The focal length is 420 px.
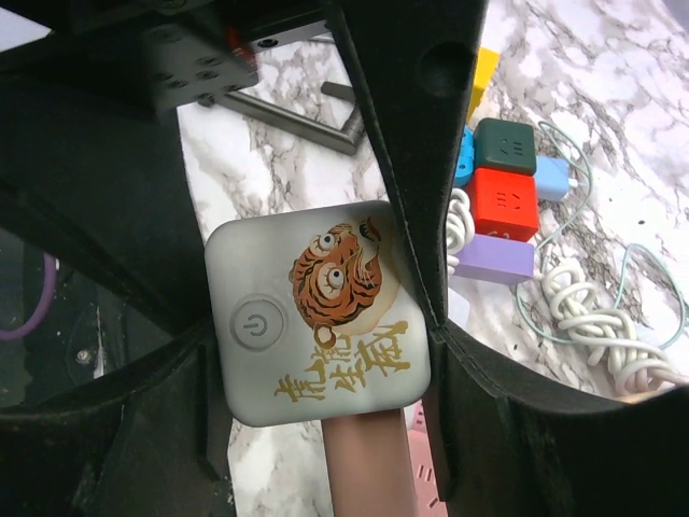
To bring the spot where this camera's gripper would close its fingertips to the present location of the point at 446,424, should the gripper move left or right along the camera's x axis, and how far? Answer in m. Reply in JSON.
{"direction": "right", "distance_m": 0.031}

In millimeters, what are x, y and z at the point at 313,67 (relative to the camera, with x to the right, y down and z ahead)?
(-41, -235, 512)

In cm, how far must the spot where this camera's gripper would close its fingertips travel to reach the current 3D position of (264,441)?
24.9

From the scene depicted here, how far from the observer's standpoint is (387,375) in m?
0.109

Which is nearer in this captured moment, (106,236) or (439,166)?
(439,166)

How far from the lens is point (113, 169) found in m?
0.111

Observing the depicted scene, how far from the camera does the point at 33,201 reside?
0.089 metres

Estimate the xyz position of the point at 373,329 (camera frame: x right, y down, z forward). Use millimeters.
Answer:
(7, 18, 109)

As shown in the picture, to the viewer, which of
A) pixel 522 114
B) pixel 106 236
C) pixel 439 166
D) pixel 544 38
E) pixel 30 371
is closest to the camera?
pixel 439 166

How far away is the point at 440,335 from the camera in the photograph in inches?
4.43

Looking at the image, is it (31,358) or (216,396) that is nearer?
(216,396)

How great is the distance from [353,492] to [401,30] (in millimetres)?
121

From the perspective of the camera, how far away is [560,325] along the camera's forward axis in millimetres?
393

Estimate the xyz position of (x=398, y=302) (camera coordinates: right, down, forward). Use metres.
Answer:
(0.013, 0.011, 0.109)

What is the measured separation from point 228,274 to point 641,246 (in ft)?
1.555

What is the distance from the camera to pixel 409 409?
312 millimetres

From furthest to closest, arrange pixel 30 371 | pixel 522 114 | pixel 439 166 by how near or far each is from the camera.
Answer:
pixel 522 114 > pixel 30 371 > pixel 439 166

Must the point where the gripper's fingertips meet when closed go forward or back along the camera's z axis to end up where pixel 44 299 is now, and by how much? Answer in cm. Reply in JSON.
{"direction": "forward", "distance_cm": 15.6}

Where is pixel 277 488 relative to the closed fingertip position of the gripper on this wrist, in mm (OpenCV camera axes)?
(-51, 164, 190)

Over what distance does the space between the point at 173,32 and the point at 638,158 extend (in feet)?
1.868

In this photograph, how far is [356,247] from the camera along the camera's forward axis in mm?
110

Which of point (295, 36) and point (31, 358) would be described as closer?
point (295, 36)

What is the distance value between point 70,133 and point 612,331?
0.417m

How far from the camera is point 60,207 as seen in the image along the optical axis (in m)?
0.093

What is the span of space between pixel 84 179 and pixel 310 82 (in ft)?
1.463

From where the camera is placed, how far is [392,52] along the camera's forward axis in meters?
0.061

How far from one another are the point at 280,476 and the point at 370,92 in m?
0.347
